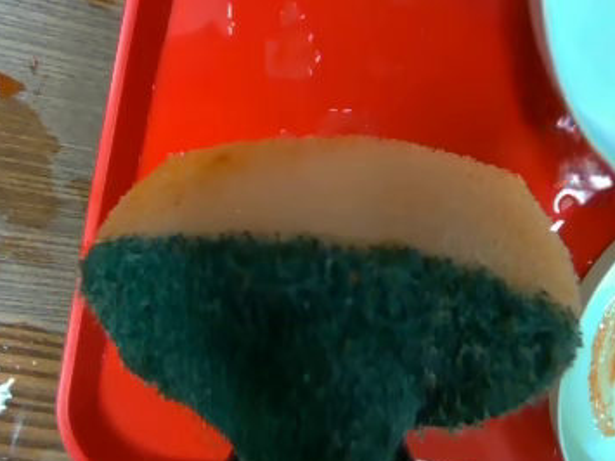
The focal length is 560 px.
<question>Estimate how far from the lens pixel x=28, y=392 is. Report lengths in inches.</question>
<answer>8.7 in</answer>
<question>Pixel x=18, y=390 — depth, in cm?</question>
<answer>21.9 cm</answer>
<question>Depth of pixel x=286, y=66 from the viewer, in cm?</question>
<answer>20.9 cm</answer>
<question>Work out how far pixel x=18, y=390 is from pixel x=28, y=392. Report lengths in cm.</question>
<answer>0.4 cm</answer>
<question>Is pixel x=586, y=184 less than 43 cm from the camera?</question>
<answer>yes</answer>
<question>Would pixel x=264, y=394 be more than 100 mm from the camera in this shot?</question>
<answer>no</answer>
